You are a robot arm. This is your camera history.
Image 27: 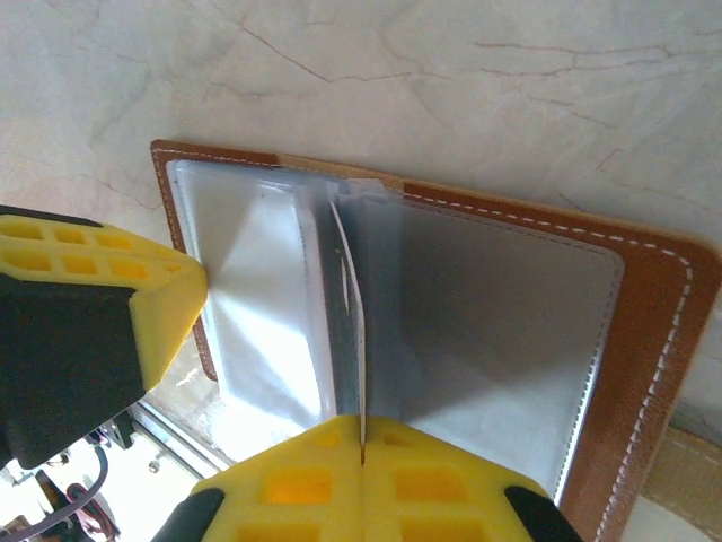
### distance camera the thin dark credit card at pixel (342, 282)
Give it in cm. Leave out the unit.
12.1

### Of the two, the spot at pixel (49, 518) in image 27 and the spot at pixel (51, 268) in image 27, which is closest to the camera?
spot at pixel (51, 268) in image 27

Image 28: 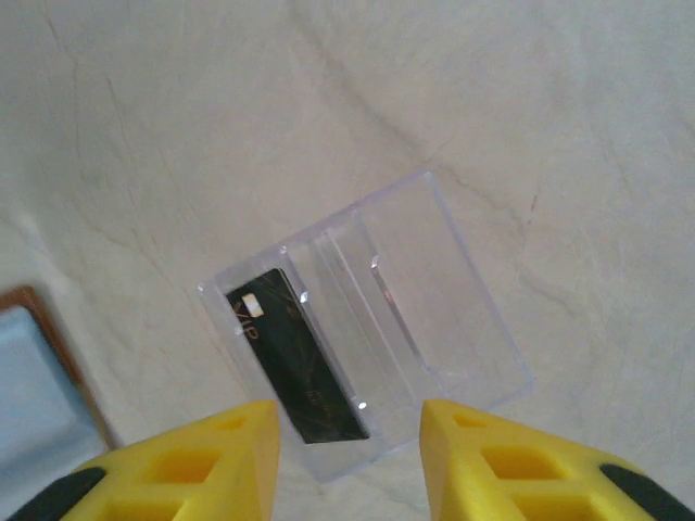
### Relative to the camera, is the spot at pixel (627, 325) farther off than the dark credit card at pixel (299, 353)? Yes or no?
yes

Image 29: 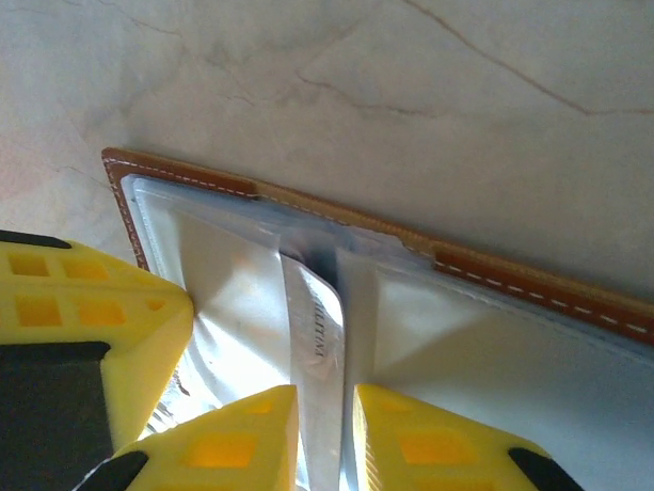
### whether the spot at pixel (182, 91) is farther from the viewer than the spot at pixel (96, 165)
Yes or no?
no

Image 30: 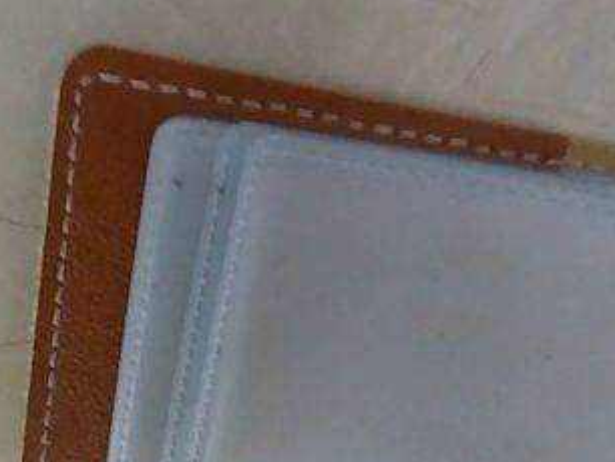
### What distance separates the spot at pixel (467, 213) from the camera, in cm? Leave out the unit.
9.7

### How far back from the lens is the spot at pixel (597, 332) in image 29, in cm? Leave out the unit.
6.3

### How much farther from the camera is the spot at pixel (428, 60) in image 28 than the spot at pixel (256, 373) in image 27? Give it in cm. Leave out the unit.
7.6

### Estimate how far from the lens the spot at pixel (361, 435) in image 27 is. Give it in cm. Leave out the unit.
7.9

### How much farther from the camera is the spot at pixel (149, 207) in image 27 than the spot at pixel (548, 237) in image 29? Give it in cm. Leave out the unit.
11.8

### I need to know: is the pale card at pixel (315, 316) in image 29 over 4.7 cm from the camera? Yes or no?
yes

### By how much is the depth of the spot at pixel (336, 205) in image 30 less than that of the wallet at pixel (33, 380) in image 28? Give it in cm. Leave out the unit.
10.9

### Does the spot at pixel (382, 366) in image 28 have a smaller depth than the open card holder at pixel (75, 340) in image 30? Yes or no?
no

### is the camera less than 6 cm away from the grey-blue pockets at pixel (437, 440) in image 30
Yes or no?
no

